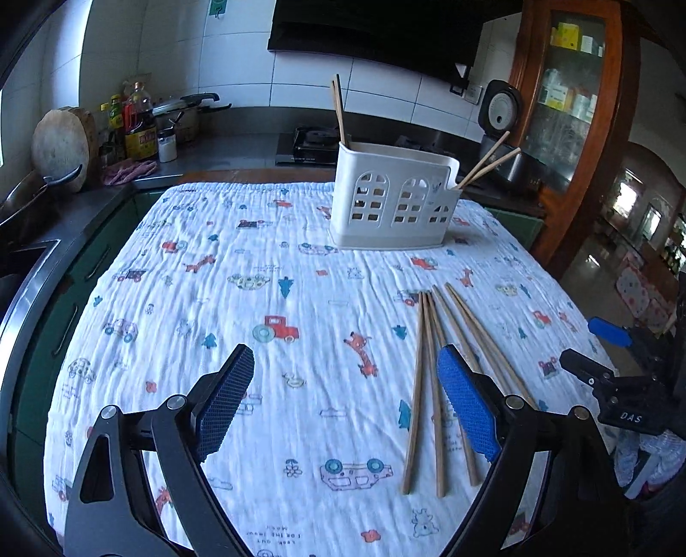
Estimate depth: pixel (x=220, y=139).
Close to 0.865 m.
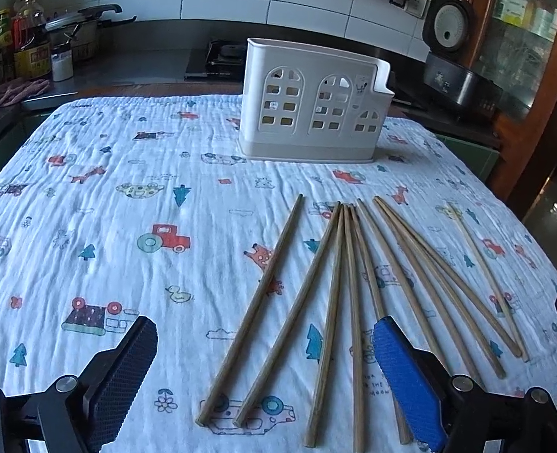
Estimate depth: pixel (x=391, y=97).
Close to 0.365 m.
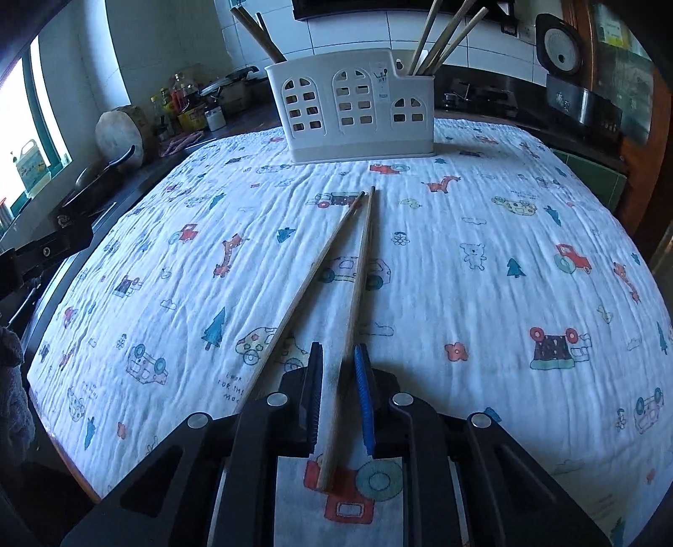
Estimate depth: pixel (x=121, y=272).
Close to 0.235 m.
